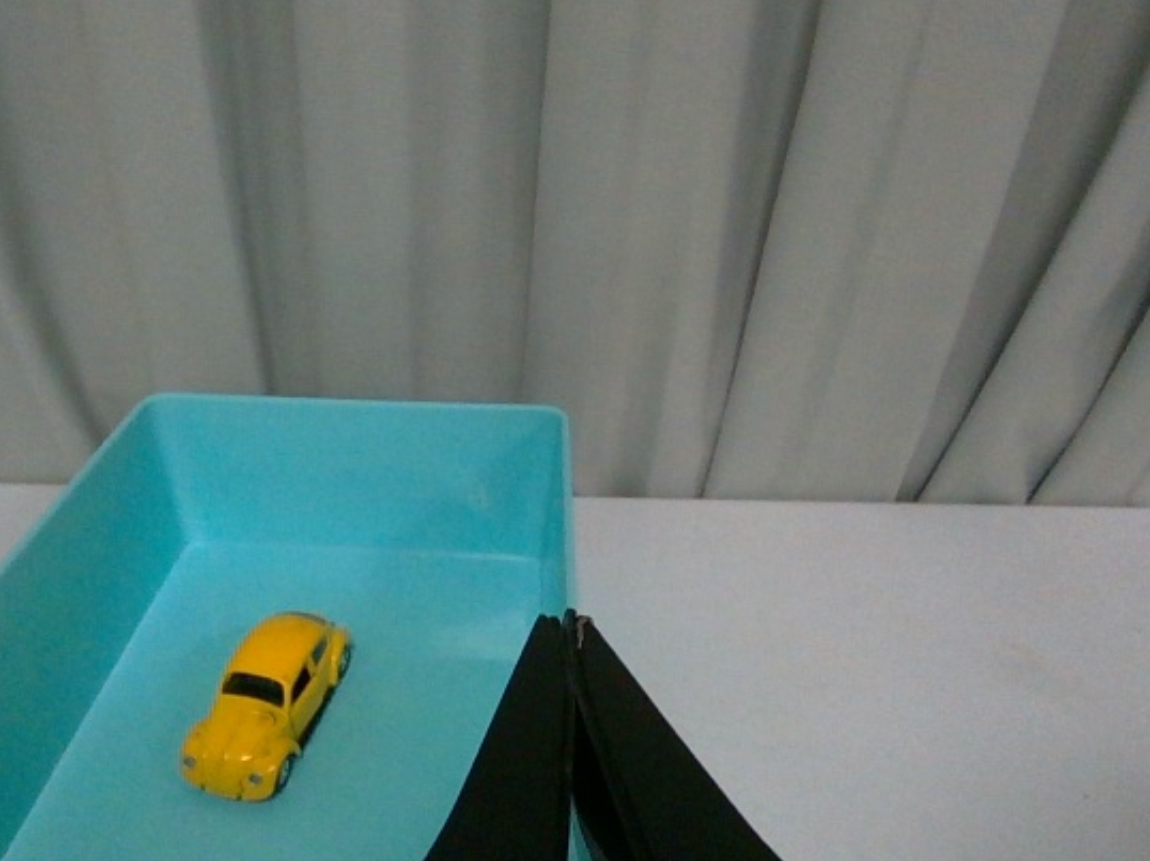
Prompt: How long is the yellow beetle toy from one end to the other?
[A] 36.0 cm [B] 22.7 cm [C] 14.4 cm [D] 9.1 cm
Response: [D] 9.1 cm

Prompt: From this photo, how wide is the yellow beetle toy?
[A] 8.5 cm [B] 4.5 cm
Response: [B] 4.5 cm

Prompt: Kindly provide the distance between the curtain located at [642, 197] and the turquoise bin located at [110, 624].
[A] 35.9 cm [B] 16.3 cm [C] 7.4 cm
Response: [A] 35.9 cm

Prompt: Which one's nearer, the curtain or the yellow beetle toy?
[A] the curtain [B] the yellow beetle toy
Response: [B] the yellow beetle toy

